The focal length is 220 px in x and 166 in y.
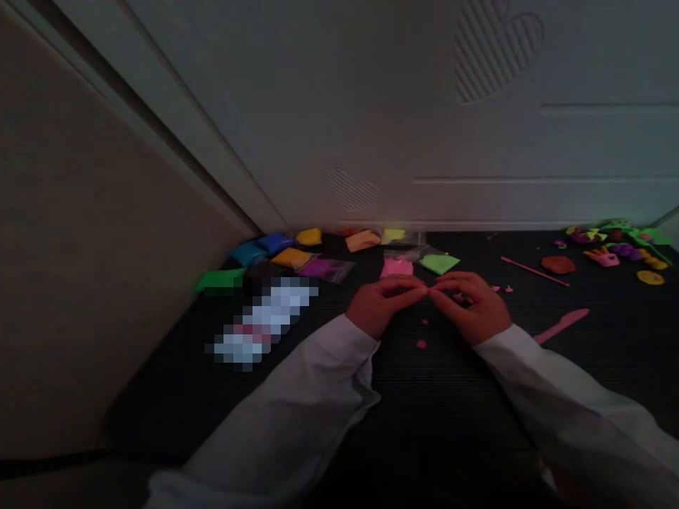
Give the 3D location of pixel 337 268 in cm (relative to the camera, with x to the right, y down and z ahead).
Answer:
(-0.2, 3.0, 37.0)

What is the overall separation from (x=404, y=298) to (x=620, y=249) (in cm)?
39.9

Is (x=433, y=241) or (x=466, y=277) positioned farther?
(x=433, y=241)

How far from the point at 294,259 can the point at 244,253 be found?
0.094 m

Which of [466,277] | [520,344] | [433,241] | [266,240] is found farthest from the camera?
[266,240]

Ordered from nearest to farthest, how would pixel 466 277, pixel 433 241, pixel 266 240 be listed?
1. pixel 466 277
2. pixel 433 241
3. pixel 266 240

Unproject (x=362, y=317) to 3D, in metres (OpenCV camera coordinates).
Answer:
(0.024, 0.087, 0.236)

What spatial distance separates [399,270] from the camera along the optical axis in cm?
33.8

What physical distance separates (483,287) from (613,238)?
0.332 m

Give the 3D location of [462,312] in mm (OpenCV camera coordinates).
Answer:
(122, 79, 203)

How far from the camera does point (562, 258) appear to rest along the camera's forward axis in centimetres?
28.5

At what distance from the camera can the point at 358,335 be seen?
22.8 centimetres

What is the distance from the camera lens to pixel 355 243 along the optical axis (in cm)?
41.1

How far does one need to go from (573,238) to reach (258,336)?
546 millimetres

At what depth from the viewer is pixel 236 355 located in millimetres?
336

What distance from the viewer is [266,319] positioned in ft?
1.129

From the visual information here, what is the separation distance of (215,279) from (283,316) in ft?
0.503

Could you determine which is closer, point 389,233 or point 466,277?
point 466,277

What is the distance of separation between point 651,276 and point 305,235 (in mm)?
572

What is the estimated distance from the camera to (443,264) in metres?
0.330

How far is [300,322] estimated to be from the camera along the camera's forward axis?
0.326m

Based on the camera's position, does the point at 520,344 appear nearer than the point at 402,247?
Yes

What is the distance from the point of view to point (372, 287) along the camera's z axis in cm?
25.4
